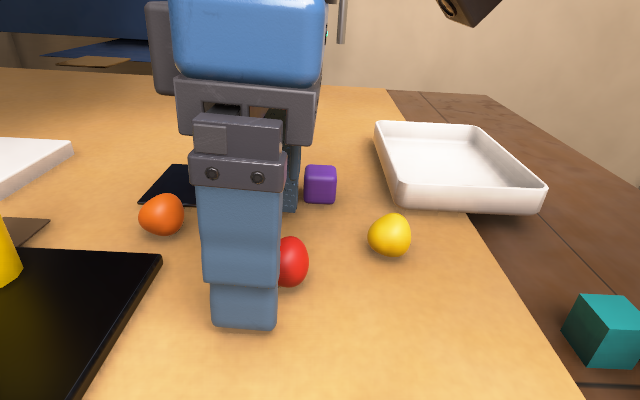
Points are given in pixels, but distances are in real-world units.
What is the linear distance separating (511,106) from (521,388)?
5.965ft

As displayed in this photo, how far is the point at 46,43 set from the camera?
159.2cm

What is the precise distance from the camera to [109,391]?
0.140 meters

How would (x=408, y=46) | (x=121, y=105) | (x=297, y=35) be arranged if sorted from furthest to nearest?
(x=408, y=46), (x=121, y=105), (x=297, y=35)

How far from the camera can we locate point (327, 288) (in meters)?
0.195

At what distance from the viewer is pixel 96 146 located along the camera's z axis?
1.139ft

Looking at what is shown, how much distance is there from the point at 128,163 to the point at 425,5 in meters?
1.532

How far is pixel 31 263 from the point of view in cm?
18.8

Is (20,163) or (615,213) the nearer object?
(20,163)

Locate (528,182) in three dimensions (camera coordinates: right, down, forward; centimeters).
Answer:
(16.2, -1.4, 28.6)

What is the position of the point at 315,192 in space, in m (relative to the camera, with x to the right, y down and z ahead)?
(-0.003, -0.005, 0.265)

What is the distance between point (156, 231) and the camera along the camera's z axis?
0.220m

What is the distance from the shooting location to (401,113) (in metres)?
0.548

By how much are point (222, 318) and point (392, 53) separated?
163.1cm

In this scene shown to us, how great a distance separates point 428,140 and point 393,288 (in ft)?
0.784

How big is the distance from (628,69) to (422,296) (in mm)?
2025

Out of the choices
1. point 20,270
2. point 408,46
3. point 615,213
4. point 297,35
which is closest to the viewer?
point 297,35

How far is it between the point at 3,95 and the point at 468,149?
58.3 cm

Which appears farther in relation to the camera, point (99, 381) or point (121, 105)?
point (121, 105)

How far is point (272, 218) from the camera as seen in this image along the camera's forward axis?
0.427 ft

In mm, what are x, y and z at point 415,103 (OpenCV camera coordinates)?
(157, -159, 606)

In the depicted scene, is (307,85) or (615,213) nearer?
(307,85)

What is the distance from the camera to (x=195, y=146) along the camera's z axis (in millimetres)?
118
